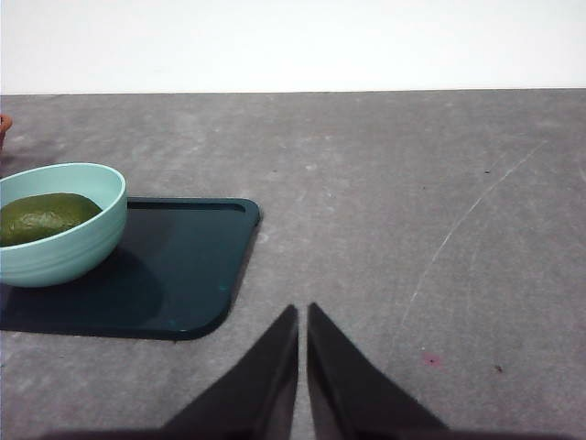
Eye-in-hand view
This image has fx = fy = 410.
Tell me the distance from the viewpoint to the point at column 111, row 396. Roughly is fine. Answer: 23 centimeters
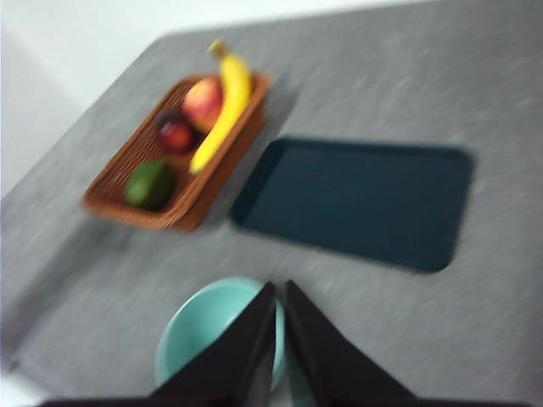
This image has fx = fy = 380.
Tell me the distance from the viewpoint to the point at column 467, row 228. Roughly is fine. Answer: 38 centimeters
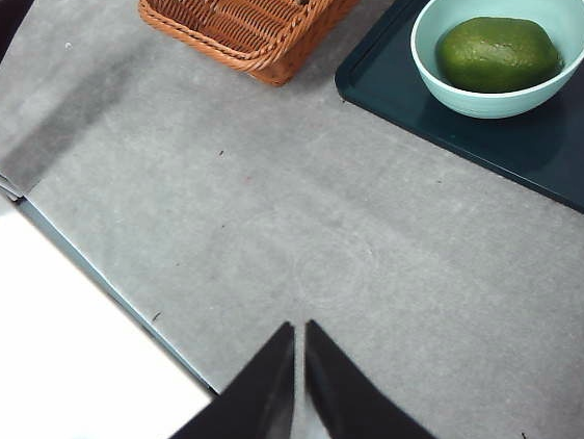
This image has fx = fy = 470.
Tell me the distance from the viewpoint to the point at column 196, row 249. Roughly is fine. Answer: 40 centimeters
